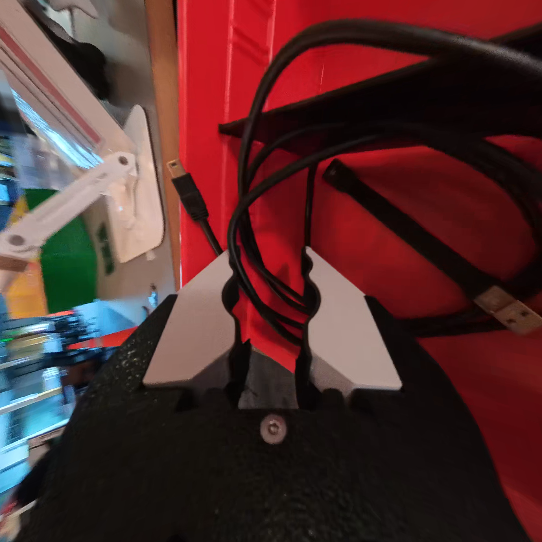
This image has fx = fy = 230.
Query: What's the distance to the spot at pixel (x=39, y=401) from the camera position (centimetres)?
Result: 484.2
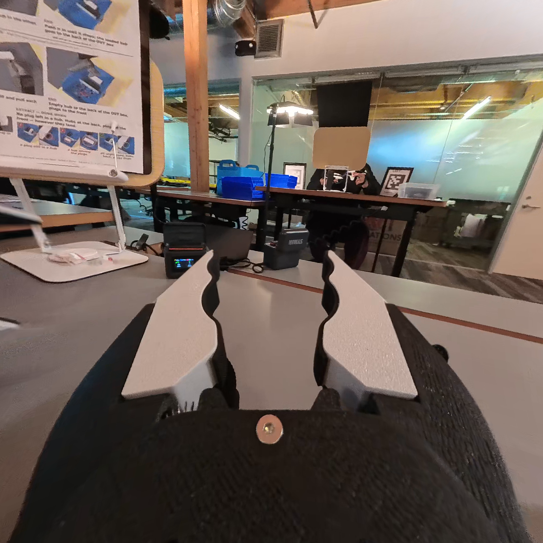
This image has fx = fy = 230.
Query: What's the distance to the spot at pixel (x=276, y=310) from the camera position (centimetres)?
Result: 32.9
